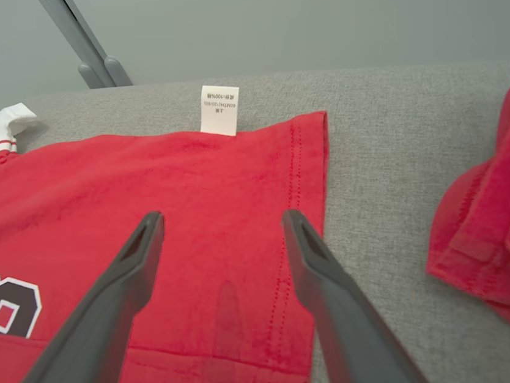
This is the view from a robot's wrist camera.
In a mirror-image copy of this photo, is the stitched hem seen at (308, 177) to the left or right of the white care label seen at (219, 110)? left
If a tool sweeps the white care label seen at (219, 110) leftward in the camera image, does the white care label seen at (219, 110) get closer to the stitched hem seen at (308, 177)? no
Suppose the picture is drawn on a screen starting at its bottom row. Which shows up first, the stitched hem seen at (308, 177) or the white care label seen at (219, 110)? the stitched hem
